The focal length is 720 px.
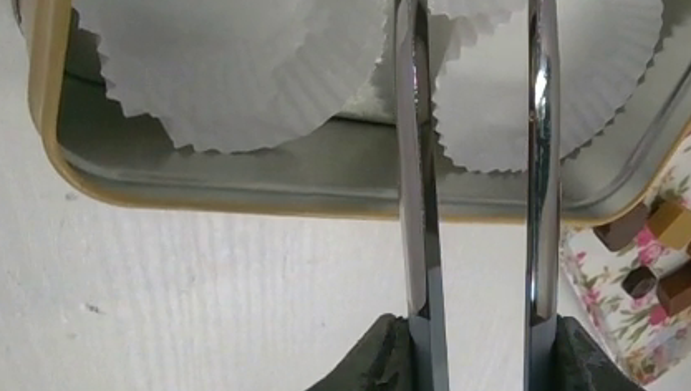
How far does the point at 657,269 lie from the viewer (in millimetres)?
377

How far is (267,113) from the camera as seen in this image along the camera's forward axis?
0.671ft

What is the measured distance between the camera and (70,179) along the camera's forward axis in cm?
15.7

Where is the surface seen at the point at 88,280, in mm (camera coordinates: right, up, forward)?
(-80, -28, 251)

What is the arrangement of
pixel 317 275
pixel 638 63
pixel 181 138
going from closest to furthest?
pixel 181 138 < pixel 638 63 < pixel 317 275

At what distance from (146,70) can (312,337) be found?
15.7 cm

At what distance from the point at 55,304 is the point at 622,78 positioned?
201mm

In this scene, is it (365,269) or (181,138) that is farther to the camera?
(365,269)

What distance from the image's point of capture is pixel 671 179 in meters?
0.327

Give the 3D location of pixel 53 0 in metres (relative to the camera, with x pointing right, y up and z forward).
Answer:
(-0.047, 0.032, 0.133)

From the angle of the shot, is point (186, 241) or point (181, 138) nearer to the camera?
point (181, 138)

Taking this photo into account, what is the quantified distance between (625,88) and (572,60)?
0.022 m

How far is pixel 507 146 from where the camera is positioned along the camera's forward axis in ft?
0.763

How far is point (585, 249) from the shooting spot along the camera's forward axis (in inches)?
13.33

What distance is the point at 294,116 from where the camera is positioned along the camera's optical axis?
20.8 centimetres

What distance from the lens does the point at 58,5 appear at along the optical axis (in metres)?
0.134

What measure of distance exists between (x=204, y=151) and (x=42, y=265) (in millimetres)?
79

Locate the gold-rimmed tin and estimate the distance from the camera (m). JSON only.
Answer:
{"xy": [48, 22], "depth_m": 0.136}
